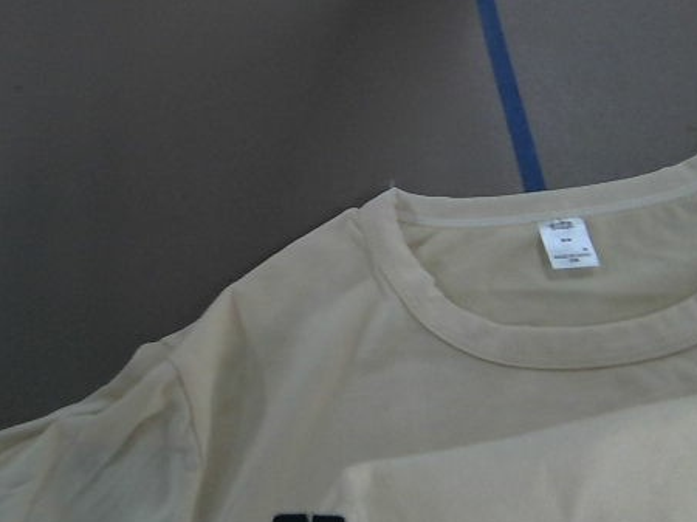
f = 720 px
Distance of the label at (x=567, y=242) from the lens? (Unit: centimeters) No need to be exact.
33 centimeters
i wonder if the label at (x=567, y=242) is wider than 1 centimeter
yes
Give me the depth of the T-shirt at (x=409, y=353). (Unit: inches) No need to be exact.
13 inches
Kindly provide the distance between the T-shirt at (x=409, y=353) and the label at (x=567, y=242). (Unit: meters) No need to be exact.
0.09 meters
